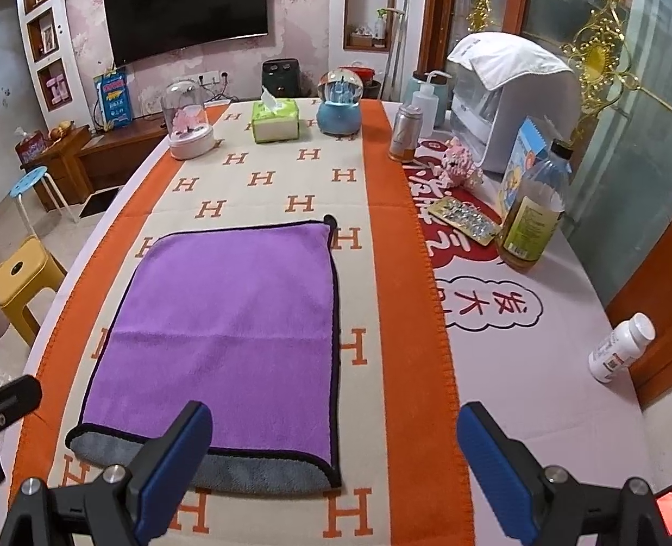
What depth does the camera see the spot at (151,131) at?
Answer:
Looks like 69.3 inches.
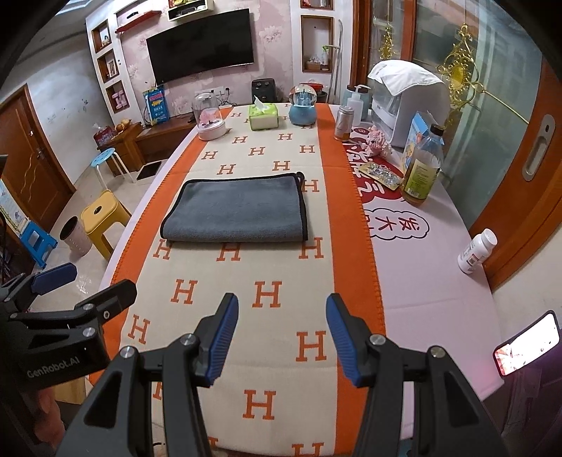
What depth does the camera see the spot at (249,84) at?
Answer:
Looks like 69.1 inches.
